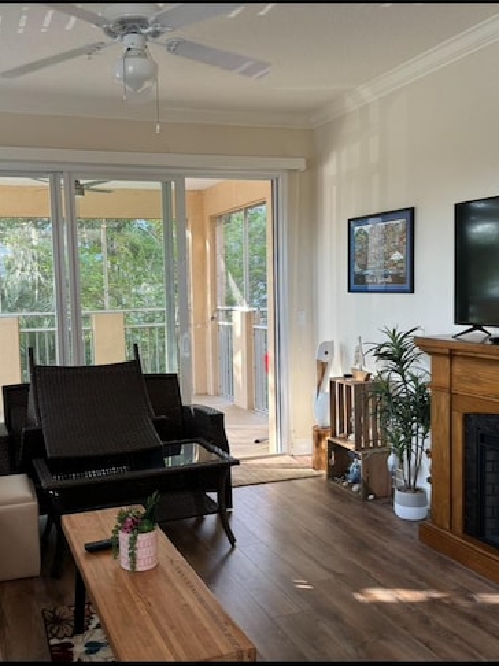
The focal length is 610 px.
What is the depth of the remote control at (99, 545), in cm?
232.4
